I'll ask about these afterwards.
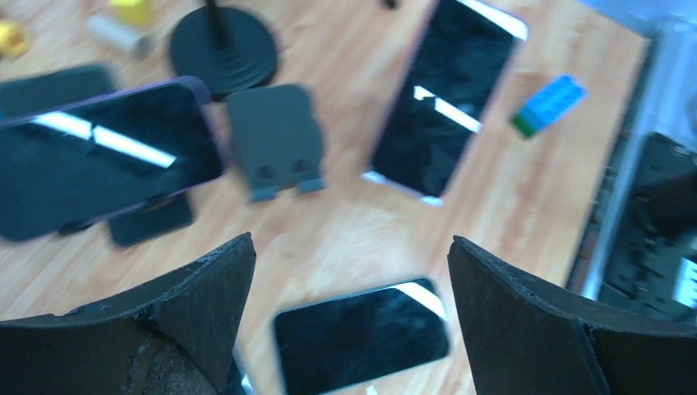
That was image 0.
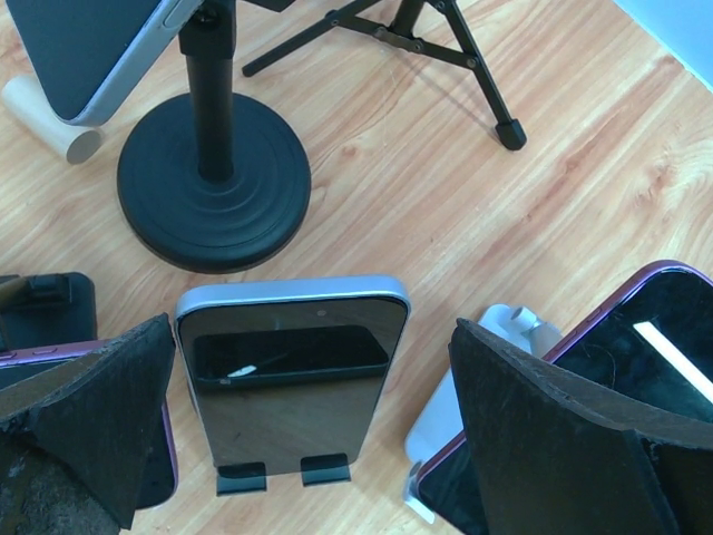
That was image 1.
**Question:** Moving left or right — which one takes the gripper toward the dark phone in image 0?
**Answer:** left

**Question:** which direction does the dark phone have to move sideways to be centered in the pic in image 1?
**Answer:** left

